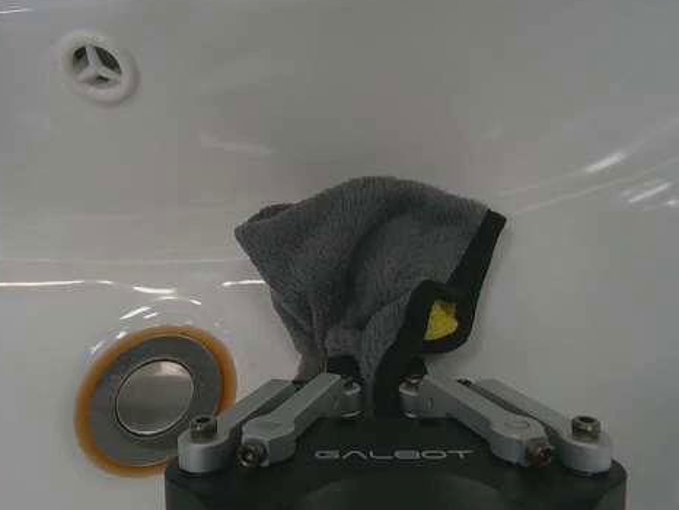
Input: What's the range from the camera to the point at 107,462?
Output: 22.7 centimetres, roughly.
Input: Camera distance of the point at 31,95?
Output: That's 21.8 centimetres.
Input: Which has the lower depth value, the point at 233,274 or the dark grey towel at 367,257?
Output: The dark grey towel at 367,257 is nearer the lens.
